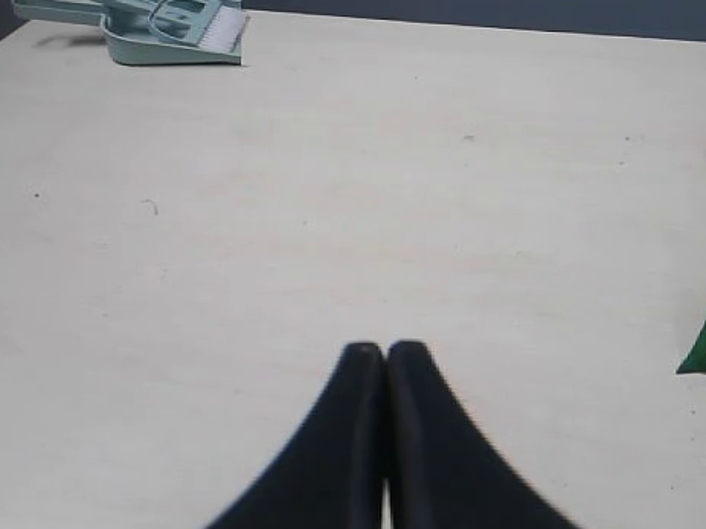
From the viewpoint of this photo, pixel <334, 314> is 0.37 meters away.
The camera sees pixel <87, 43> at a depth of 0.60 meters.
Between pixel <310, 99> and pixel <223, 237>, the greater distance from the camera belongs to pixel <310, 99>.
